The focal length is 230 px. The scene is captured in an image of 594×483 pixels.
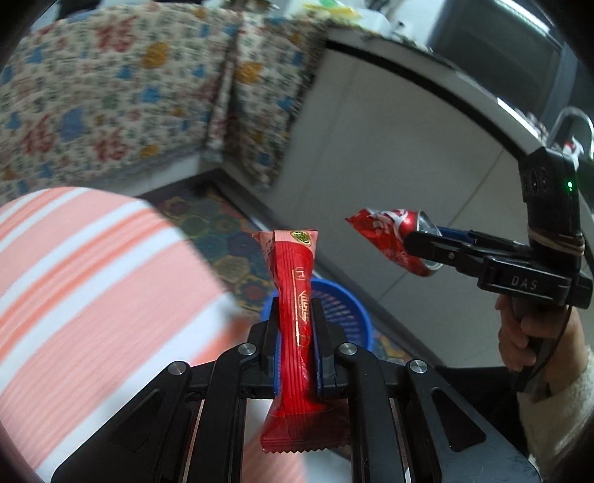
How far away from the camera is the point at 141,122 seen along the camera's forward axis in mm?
535

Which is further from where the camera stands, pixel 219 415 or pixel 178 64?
pixel 178 64

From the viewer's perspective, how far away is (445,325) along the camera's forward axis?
56.8 centimetres

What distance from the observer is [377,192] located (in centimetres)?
58.0

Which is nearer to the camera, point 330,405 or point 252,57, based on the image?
point 330,405

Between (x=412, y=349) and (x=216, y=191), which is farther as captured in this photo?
(x=216, y=191)

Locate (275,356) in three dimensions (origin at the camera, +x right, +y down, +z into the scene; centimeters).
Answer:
(-0.7, 4.1, 7.7)

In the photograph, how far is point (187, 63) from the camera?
1.624 ft

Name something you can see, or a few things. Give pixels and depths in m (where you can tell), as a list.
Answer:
- cloth-covered counter (111, 93)
- red snack wrapper (295, 297): 0.107 m
- blue basket (345, 308)
- orange-striped cloth (93, 279)
- grey cabinet wall (390, 149): 0.505 m

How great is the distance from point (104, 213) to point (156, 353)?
20.9 centimetres

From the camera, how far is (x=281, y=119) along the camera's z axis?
0.627 meters

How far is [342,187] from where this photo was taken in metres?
0.645

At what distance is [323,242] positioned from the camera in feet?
2.549

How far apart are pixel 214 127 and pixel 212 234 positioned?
0.412 meters

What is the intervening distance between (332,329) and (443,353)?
780mm

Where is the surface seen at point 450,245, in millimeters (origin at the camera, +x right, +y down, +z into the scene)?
(107, 0, 132)

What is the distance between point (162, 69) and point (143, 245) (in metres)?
0.613

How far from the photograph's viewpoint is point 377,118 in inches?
19.24
